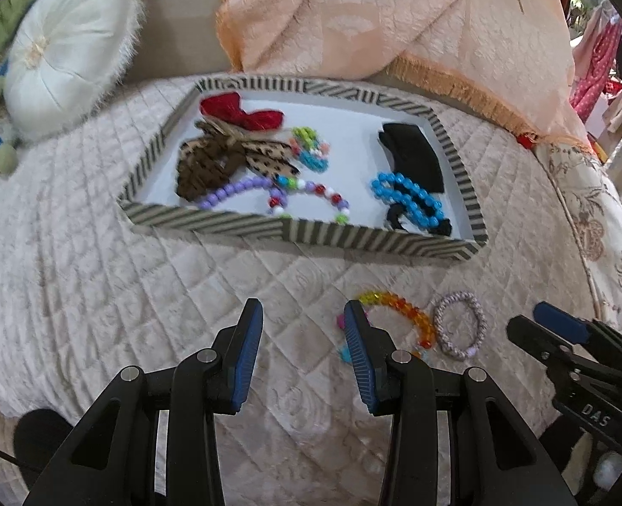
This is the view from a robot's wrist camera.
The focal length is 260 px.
Depth comparison of the striped tray at <288, 231> and the surface at <415, 47>: the farther is the surface at <415, 47>.
Judging by eye, the surface at <162, 327> is 17 centimetres from the camera.
Judging by eye, the surface at <110, 363> is 14 centimetres from the camera.
Of the two, the surface at <447, 258> and the surface at <147, 97>, the one nearest the camera is the surface at <447, 258>.
